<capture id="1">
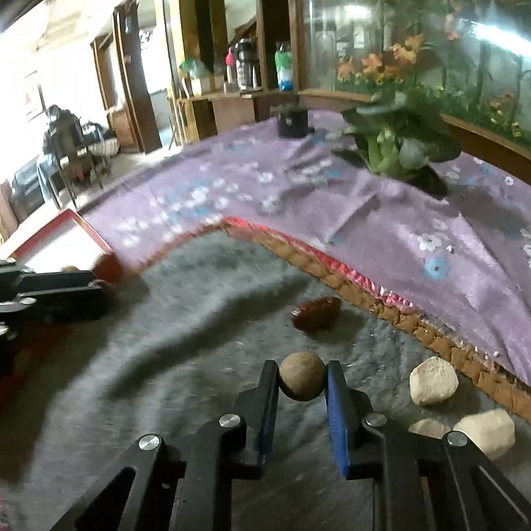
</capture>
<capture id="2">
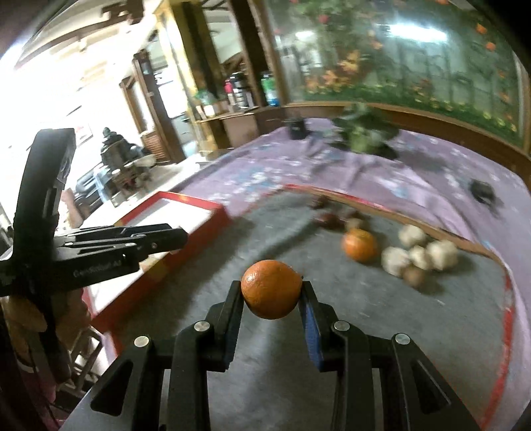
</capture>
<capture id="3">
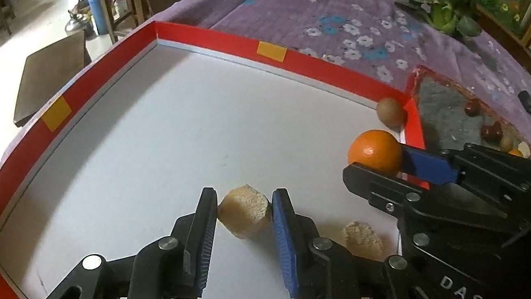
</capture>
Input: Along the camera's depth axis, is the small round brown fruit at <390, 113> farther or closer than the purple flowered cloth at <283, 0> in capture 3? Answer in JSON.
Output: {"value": "closer"}
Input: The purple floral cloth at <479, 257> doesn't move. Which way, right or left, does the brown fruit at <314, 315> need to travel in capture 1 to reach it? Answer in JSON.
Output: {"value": "right"}
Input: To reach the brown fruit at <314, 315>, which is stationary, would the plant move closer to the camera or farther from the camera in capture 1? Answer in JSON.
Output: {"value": "closer"}
